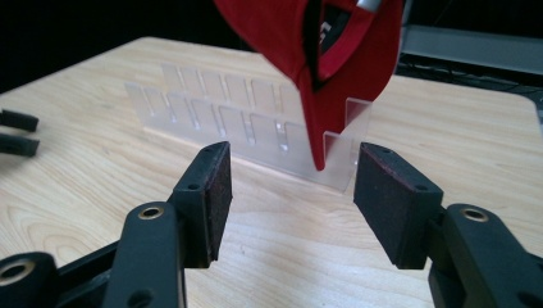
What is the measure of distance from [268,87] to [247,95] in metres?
0.037

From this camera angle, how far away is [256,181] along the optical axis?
11.50 inches

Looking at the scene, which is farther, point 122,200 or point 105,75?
point 105,75

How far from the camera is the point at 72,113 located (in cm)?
43.1

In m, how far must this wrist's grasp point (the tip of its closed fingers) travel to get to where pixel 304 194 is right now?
0.170

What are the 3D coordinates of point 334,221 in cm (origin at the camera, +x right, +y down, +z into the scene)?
(6.0, 6.0, 24.8)

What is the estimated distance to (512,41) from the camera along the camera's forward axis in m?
1.261

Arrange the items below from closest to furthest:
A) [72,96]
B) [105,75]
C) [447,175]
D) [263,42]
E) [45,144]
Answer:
[263,42]
[447,175]
[45,144]
[72,96]
[105,75]

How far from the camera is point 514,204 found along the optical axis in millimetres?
249

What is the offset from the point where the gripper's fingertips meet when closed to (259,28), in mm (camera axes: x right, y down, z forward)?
(-14, -75, 47)

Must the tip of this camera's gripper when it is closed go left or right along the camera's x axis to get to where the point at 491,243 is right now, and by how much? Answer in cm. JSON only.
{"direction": "right", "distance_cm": 3.7}

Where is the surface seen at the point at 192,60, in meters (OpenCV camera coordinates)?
(-0.154, -0.190, 0.561)

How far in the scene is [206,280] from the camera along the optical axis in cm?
21.4

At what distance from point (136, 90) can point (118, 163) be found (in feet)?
0.305

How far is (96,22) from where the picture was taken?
2.705ft

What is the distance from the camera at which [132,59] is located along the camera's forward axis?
1.944 ft

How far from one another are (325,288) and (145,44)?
68.3cm

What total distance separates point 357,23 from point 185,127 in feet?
0.726

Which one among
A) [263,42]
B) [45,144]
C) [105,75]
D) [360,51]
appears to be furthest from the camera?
[105,75]

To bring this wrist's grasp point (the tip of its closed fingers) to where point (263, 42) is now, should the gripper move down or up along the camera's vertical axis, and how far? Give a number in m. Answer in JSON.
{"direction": "up", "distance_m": 0.070}

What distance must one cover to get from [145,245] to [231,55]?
0.561m

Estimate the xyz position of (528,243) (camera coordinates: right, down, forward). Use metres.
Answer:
(0.209, 0.072, 0.221)

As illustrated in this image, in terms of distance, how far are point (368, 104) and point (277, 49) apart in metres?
0.147

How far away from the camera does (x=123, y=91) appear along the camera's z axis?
0.477 m

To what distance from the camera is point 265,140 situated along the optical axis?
0.283 meters

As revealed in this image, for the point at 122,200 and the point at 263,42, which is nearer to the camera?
the point at 263,42

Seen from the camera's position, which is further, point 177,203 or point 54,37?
point 54,37
